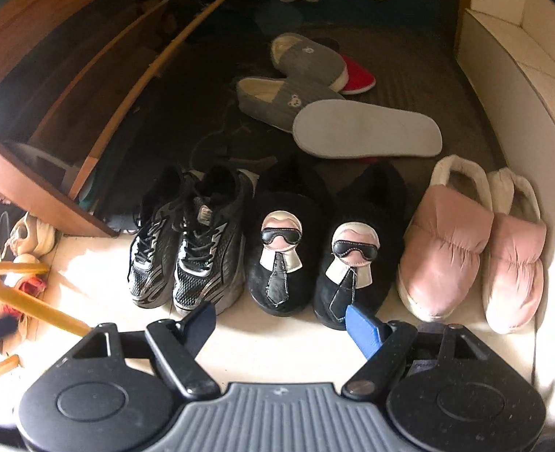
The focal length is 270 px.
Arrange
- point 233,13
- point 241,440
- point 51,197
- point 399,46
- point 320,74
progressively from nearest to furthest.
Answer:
1. point 241,440
2. point 51,197
3. point 320,74
4. point 399,46
5. point 233,13

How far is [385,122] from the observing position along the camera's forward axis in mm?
415

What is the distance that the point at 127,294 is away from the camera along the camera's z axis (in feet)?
1.436

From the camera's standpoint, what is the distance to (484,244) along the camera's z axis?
0.279 m

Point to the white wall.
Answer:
(514, 85)

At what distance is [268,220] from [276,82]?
12.48 inches

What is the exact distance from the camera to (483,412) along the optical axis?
0.119 ft

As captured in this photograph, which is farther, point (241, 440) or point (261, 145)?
point (261, 145)

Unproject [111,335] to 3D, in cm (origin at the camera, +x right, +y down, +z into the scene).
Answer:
(-5.4, 3.5, 7.1)

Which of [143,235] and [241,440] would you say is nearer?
[241,440]

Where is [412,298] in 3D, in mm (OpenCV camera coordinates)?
(170, 90, 303)

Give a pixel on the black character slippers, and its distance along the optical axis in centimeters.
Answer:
(321,245), 32.6 centimeters

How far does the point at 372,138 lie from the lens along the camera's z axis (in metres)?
0.413

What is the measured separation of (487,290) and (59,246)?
0.914 metres

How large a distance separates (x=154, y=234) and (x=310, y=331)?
26.4 centimetres

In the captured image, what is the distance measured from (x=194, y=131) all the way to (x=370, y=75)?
16.34 inches

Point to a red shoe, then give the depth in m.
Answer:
(357, 77), 0.499 m

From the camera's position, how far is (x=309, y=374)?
0.321 meters

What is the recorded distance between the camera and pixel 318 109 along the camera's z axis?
1.390 feet

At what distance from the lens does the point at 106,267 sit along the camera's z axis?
0.477 metres
